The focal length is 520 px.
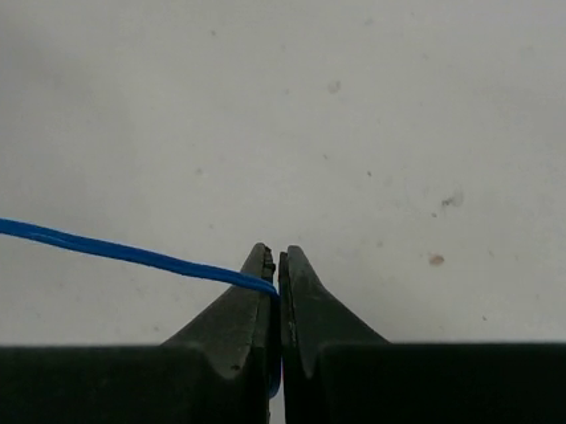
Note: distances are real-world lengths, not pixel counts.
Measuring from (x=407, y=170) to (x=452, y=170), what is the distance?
0.064 feet

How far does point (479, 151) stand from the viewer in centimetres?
22.6

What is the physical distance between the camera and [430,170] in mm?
230

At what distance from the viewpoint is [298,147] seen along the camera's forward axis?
0.257 metres

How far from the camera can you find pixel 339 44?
28.0cm

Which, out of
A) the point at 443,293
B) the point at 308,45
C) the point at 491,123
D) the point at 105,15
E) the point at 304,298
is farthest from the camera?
the point at 105,15

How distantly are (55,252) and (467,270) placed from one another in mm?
205

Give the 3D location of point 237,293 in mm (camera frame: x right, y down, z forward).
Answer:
(-9, 16, 107)

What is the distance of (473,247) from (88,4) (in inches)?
12.77

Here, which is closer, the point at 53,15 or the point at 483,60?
the point at 483,60

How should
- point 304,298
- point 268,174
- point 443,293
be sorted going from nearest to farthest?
point 304,298 < point 443,293 < point 268,174

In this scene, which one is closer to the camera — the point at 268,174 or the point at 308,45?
the point at 268,174

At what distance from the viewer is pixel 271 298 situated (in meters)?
0.103

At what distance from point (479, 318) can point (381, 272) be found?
4.1 centimetres

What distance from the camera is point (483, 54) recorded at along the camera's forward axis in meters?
0.248

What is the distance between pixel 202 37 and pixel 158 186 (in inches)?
4.15

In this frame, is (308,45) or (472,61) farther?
(308,45)

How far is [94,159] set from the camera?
299mm

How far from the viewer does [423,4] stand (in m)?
0.275

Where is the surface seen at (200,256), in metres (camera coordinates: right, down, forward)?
(-0.039, 0.021, 0.246)

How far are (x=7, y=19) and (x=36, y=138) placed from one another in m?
0.150

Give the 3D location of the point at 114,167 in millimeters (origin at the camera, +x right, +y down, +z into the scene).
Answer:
(-94, -25, 290)

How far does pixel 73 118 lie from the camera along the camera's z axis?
0.321 m
